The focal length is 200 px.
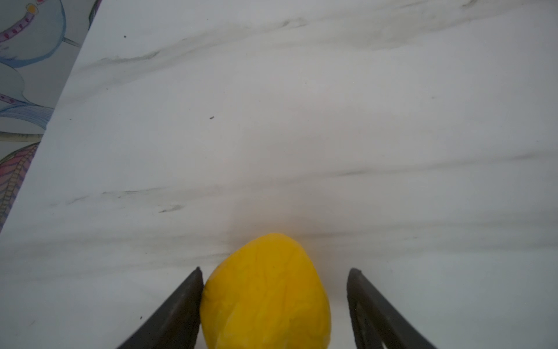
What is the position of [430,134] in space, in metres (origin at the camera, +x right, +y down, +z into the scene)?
(0.087, -0.018, 0.110)

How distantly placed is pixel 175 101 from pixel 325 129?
10.3 cm

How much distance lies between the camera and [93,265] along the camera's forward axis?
0.420 feet

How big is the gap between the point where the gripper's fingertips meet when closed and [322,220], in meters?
0.039

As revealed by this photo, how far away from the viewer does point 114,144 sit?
5.42 inches

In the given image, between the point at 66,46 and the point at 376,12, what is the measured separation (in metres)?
0.275

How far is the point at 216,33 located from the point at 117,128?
9.4 cm

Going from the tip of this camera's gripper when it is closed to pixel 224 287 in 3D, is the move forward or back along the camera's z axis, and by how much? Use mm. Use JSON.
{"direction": "back", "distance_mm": 19}

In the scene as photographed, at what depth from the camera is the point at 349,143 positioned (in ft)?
0.380

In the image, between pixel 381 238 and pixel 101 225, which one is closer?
pixel 381 238

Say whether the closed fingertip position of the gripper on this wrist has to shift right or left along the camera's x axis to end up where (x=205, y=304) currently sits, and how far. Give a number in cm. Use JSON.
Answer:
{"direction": "left", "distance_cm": 2.8}

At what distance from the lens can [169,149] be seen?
0.131 m

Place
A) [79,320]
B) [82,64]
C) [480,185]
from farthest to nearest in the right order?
[82,64] > [79,320] > [480,185]

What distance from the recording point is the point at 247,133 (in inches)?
4.93

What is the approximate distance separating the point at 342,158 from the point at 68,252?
189 mm

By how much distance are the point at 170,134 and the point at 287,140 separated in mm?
79

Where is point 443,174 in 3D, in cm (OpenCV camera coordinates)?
(9.1, 0.2, 10.7)

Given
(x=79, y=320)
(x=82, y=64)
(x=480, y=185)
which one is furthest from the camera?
(x=82, y=64)

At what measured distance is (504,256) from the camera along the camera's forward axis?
0.098 meters

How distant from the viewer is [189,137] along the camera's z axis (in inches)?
5.13

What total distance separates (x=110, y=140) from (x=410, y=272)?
8.03 inches

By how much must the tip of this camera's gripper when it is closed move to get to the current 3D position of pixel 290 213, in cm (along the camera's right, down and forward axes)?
(0.8, -2.7, 2.0)

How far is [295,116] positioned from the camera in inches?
4.81

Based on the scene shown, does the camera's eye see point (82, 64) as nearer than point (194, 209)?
No

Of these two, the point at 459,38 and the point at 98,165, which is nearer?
the point at 459,38

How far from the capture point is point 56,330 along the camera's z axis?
4.95 inches

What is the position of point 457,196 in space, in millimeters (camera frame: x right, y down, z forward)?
(97, 13, 105)
